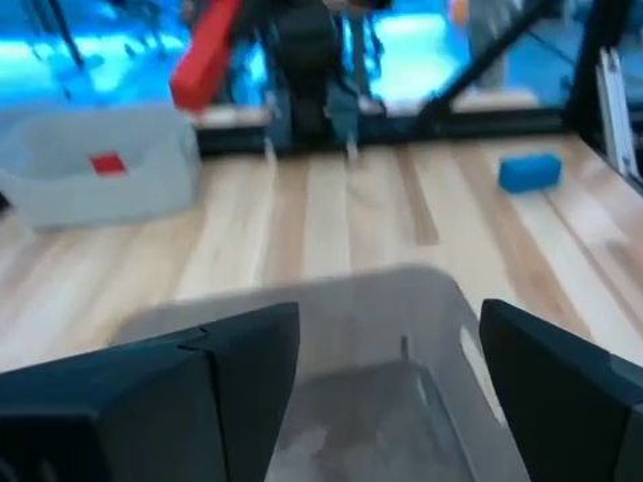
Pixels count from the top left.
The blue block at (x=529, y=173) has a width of 0.038 meters.
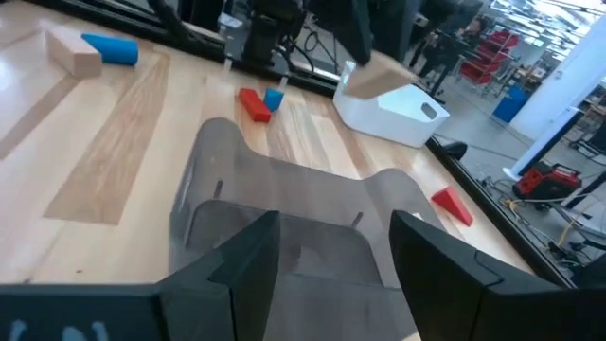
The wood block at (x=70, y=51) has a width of 0.038 meters.
